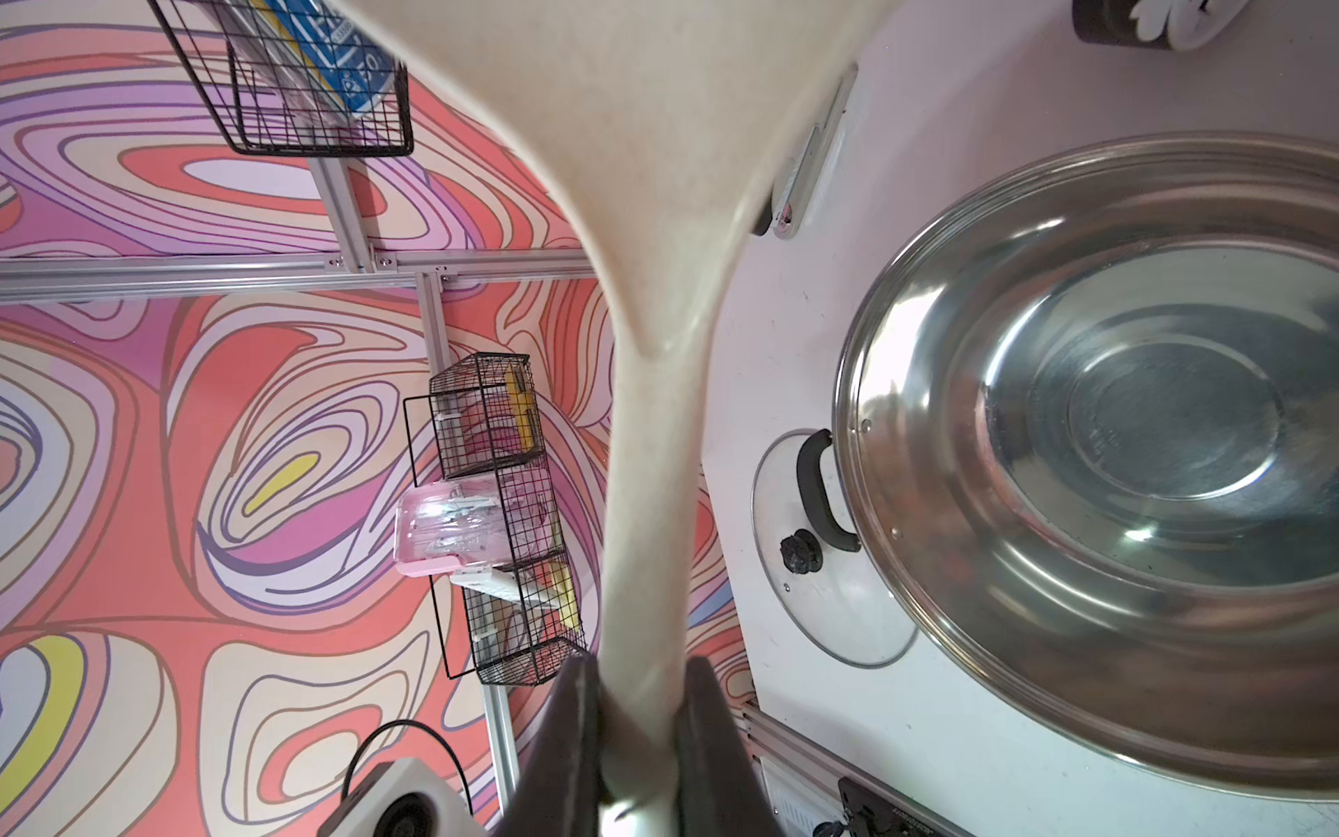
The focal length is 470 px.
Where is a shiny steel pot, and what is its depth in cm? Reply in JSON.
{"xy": [1085, 416], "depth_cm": 30.6}
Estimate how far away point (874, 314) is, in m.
0.317
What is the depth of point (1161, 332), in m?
0.268
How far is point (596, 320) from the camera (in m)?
0.805
